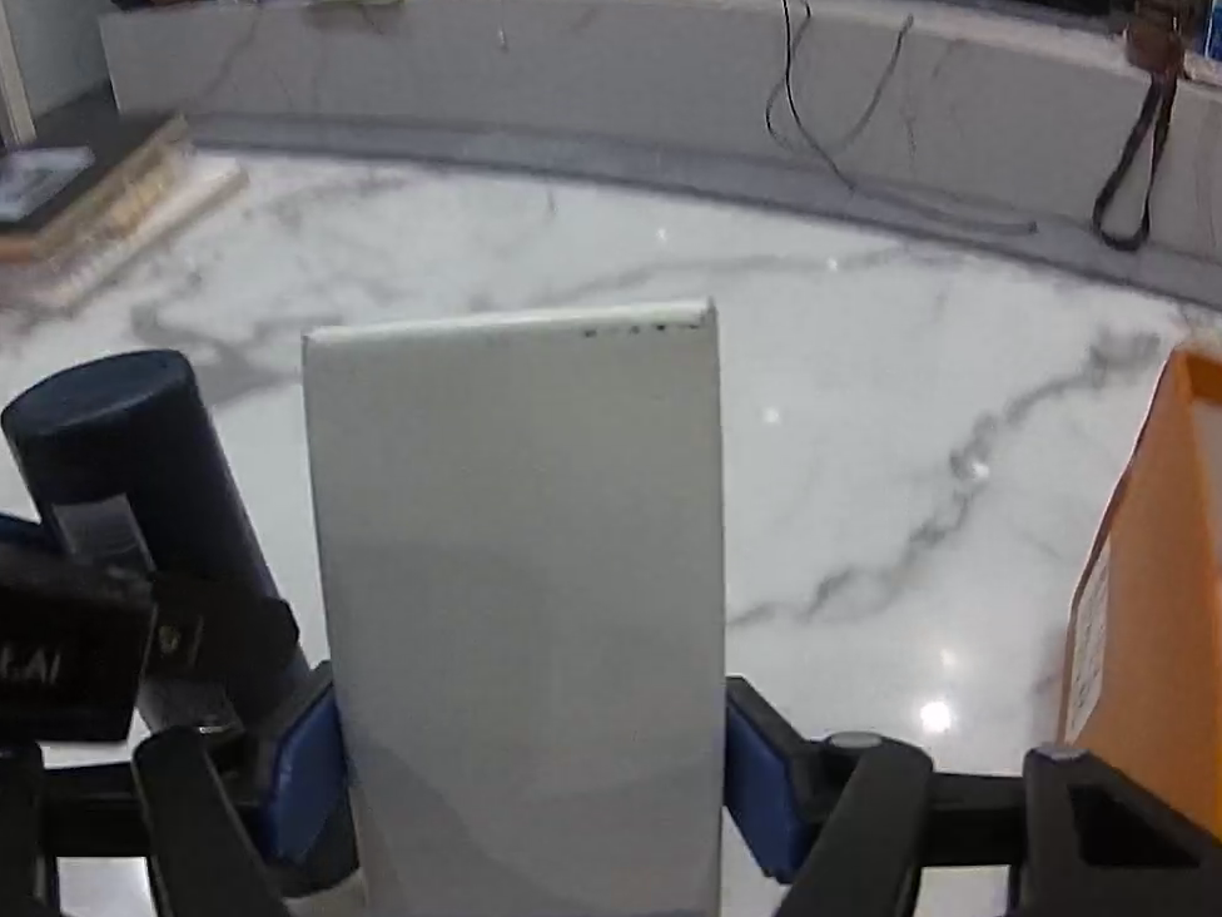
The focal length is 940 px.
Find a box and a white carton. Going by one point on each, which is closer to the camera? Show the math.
Box: pixel (1166, 578), depth: about 18.7 cm
White carton: pixel (527, 590), depth: about 11.6 cm
Depths: 11.6 < 18.7
Answer: white carton
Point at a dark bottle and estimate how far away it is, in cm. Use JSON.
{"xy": [114, 440], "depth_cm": 14.5}
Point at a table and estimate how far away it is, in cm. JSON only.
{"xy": [903, 402], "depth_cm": 40.8}
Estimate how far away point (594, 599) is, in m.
0.116
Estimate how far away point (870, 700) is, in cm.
28.5
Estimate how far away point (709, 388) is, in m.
0.112
